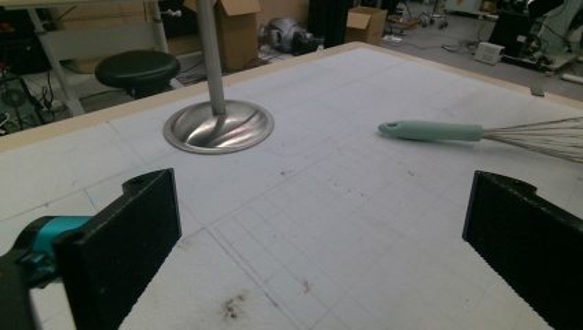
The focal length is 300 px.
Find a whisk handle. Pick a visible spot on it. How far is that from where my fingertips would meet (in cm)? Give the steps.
Where the fingertips would meet: pixel (316, 184), depth ≈ 11.4 cm
Whisk handle: pixel (431, 129), depth ≈ 38.4 cm
Ahead = object depth - fingertip depth = 38.4 - 11.4 = 27.0 cm
Right of the fingertips ≈ 17.0 cm
Down from the fingertips ≈ -5.3 cm
Distance = sqrt(ahead^2 + right^2 + down^2) = sqrt(27.0^2 + 17.0^2 + (-5.3)^2) = 32.3 cm
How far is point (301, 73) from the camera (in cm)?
58.3
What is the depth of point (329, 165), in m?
0.349
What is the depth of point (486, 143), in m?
0.400
